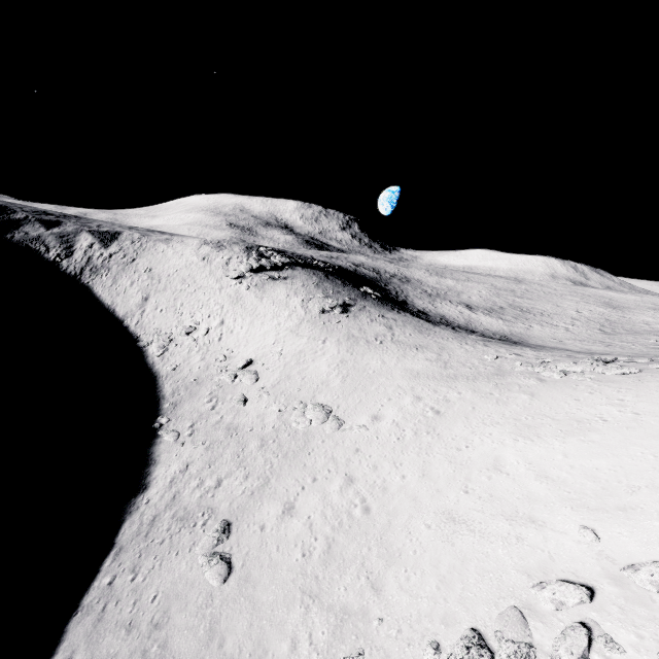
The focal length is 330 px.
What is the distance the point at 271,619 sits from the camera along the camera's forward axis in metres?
10.8

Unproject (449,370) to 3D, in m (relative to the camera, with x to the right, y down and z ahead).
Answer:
(9.43, 3.20, 25.91)

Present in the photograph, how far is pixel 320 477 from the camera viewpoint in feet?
58.0

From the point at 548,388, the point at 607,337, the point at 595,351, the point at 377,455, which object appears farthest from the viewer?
the point at 607,337

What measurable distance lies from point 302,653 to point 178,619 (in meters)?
4.71

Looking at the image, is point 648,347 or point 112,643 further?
point 648,347

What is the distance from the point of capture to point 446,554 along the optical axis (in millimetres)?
11289

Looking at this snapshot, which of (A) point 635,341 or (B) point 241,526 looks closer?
(B) point 241,526

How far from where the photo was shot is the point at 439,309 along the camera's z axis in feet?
179

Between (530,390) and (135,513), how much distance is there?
2286 cm

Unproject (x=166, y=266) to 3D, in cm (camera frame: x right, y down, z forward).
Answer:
(-2138, -829, 4316)

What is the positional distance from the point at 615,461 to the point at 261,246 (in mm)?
49218

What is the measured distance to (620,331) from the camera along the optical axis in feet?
154

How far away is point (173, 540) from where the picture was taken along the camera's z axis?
1490 centimetres

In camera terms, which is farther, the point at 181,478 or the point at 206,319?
the point at 206,319

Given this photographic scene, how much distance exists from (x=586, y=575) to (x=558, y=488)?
355cm

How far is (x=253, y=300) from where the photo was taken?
40250 millimetres

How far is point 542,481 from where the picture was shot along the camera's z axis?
12.8 m

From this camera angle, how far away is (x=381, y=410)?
886 inches

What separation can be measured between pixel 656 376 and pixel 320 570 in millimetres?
19420

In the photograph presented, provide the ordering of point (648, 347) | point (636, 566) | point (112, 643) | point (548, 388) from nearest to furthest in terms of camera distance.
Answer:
1. point (636, 566)
2. point (112, 643)
3. point (548, 388)
4. point (648, 347)

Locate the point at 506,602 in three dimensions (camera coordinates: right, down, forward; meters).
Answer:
(4.92, 7.61, 9.17)

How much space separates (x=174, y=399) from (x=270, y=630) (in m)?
21.0
